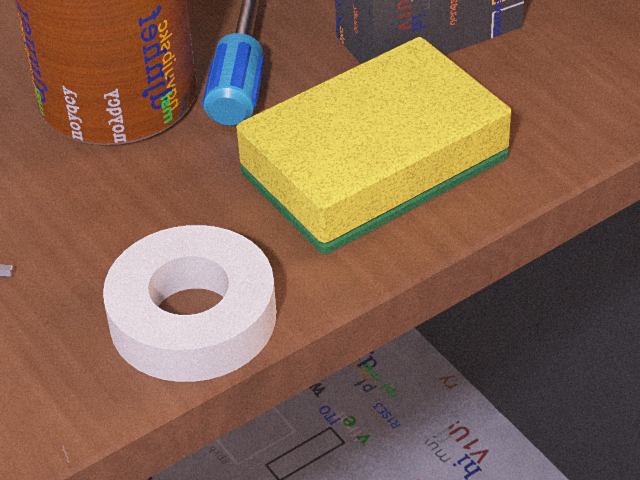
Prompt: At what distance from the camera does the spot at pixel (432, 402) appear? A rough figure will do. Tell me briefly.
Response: Maybe 1611 mm.

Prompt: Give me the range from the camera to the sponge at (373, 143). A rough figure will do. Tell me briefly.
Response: Roughly 663 mm from the viewpoint.

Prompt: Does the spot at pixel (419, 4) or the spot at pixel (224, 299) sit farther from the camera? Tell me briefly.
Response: The spot at pixel (419, 4).

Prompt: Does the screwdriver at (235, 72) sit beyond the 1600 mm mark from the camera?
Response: no

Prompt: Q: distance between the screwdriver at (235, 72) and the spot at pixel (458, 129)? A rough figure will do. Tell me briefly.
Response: I get 109 mm.

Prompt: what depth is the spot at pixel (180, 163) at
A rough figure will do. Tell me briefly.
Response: It's roughly 703 mm from the lens.

